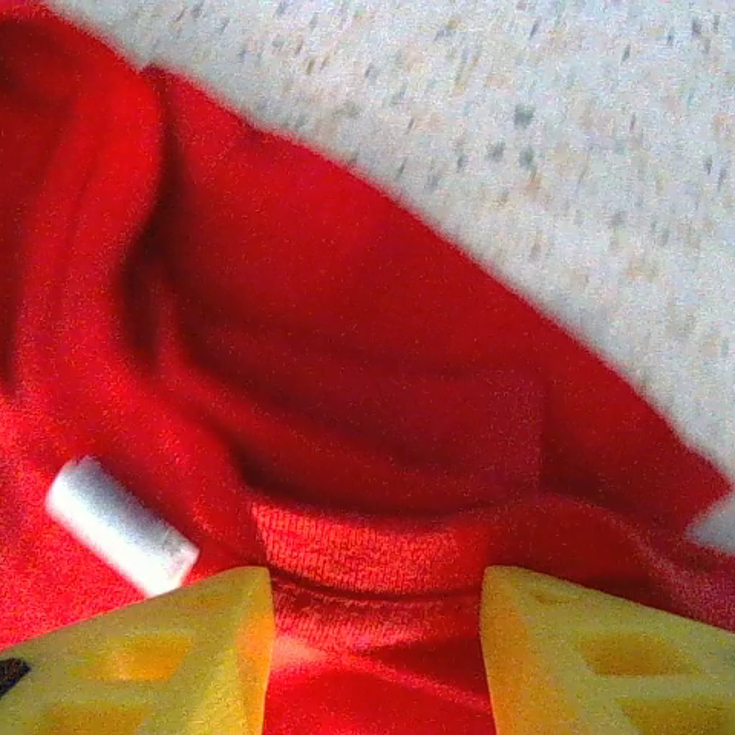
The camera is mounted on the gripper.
What is the depth value of the collar located at 365,555?
=> about 3.8 inches
